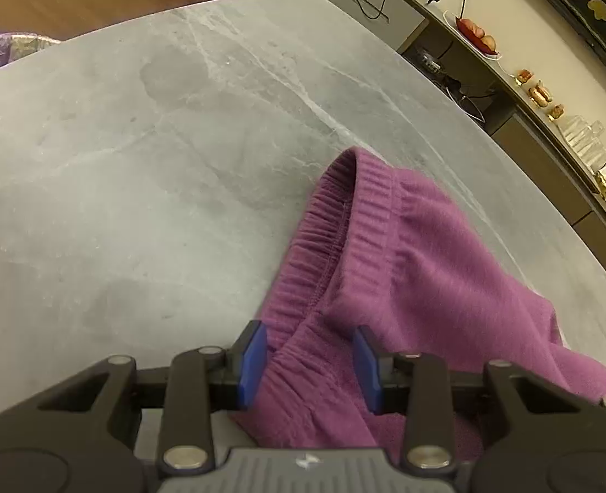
> Looking at this photo, what's the depth of the surface at (512, 14), in inches?
58.3
> Hey, which is nearer the camera, the surface at (186, 432) or the surface at (320, 80)?
surface at (186, 432)
> How far from the surface at (512, 14) is the surface at (137, 176), in inches?
76.9
> What is the distance between the camera and the surface at (502, 196), in inches?
17.2
> the depth at the surface at (447, 151), in inches?
16.1
> Next, the distance between the surface at (291, 315) and the surface at (447, 151). In inches, please.
12.5
